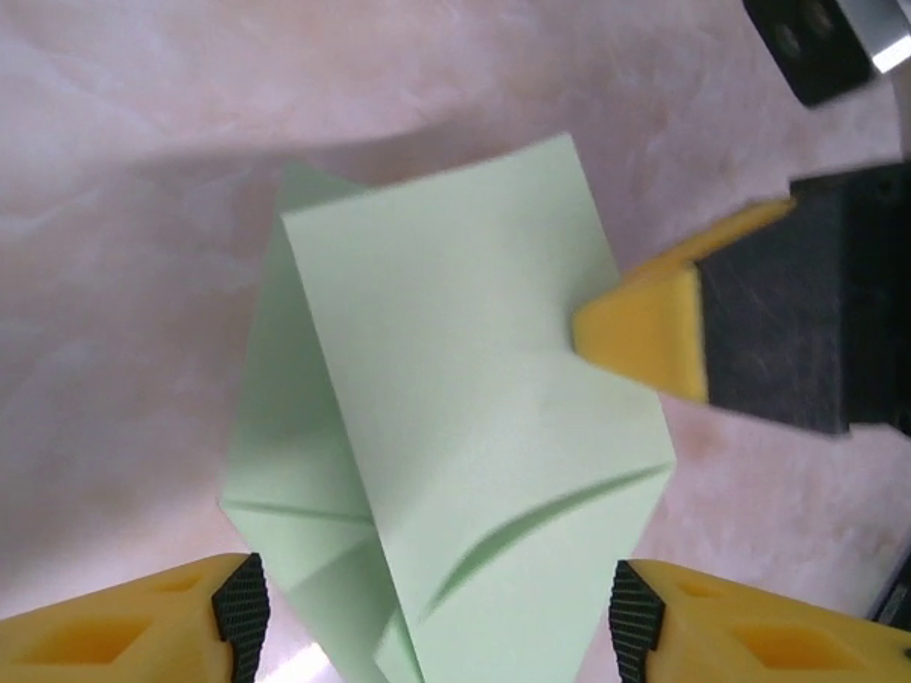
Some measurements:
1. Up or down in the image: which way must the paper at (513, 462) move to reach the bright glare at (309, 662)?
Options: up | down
down
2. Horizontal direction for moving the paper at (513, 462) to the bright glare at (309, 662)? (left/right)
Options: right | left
left
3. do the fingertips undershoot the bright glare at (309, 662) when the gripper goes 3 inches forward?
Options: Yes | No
No
